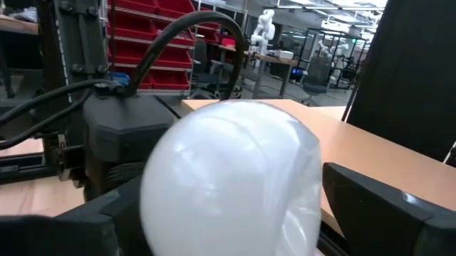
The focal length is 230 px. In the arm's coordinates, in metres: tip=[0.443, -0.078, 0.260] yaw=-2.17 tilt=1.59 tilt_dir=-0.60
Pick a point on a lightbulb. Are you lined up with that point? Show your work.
Lightbulb: at (231, 178)
Going straight down, the gripper lands: below the image
Gap right in the image ≈ -0.012 m
Gap up in the image ≈ -0.039 m (measured parallel to the ground, though from here the point appears above the landing spot)
Image right, in the arm's axes = (cos(yaw), sin(yaw)) = (cos(-2.17), sin(-2.17)) = (-0.564, -0.826)
Image up, in the arm's axes = (-sin(yaw), cos(yaw)) = (0.826, -0.564)
Move = gap right · image right + gap up · image up = -0.012 · (-0.564, -0.826) + (-0.039) · (0.826, -0.564) = (-0.025, 0.032) m
New position = tip + move = (0.443, -0.078) + (-0.025, 0.032) = (0.418, -0.046) m
Length of the move = √((-0.025)² + 0.032²) = 0.041 m
Lined up (within 0.02 m)? 0.041 ≥ 0.02, so no
